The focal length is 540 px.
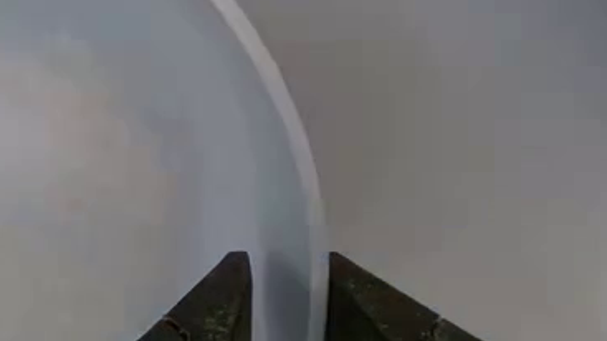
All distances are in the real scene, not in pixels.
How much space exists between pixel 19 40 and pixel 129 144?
0.128ft

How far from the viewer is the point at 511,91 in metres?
0.208

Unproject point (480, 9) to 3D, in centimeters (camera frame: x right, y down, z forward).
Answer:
(6.4, -5.9, 20.6)

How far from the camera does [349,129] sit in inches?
7.60

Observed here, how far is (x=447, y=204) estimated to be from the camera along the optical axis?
20.1 centimetres

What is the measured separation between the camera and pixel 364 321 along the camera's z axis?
77 mm

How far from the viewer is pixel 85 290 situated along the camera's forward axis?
0.148m

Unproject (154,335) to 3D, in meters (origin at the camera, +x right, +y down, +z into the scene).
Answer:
(-0.019, 0.021, 0.067)

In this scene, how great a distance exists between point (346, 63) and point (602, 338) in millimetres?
141

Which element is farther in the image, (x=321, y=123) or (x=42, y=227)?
(x=321, y=123)

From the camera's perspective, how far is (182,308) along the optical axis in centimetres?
7.6

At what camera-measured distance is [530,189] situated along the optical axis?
0.685 ft

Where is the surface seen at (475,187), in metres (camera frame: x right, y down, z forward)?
(0.062, 0.007, 0.204)

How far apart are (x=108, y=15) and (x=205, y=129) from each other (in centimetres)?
3.5

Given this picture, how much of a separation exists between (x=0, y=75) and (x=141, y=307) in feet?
0.245

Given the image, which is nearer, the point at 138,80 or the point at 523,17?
the point at 138,80

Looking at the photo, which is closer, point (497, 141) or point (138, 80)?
point (138, 80)

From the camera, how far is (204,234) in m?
0.137

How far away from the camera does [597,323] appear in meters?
0.214

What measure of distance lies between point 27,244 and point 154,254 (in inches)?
1.56

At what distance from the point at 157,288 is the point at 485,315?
0.123 metres
